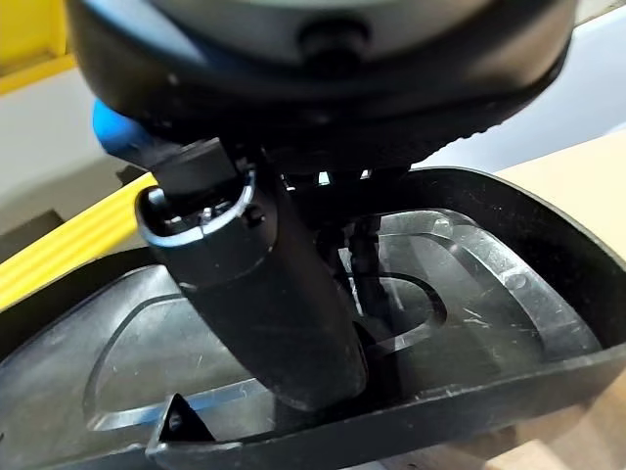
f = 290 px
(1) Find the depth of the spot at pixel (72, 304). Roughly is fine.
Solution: The depth of the spot at pixel (72, 304) is 19 cm.
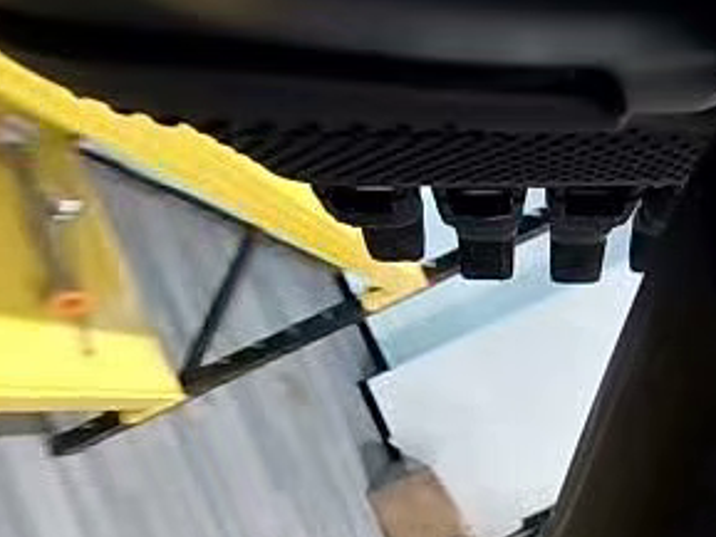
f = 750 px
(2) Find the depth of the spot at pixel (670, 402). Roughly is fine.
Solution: The depth of the spot at pixel (670, 402) is 6 cm.
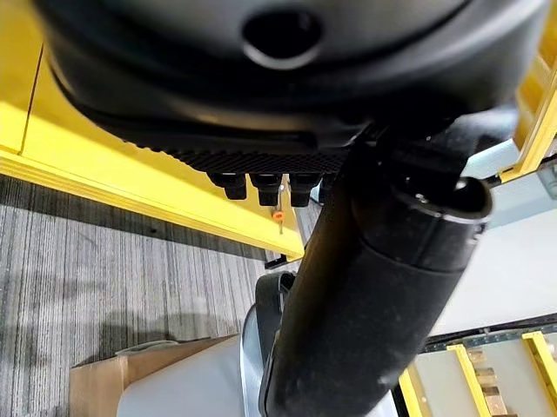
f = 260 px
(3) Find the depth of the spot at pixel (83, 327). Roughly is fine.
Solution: The depth of the spot at pixel (83, 327) is 50 cm.
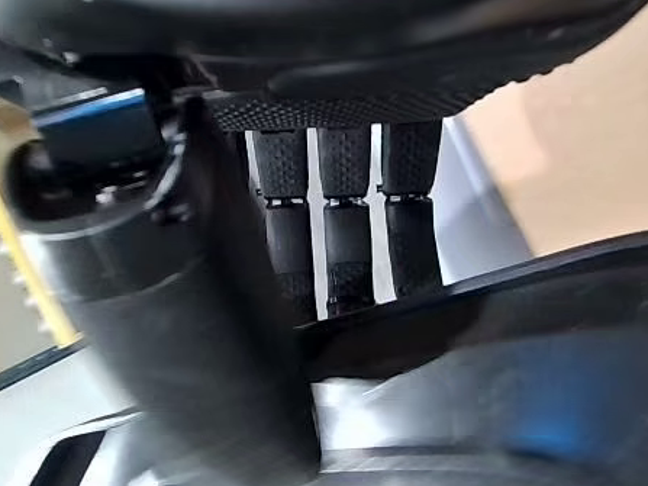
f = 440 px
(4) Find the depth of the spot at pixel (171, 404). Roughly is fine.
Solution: The depth of the spot at pixel (171, 404) is 7 cm.
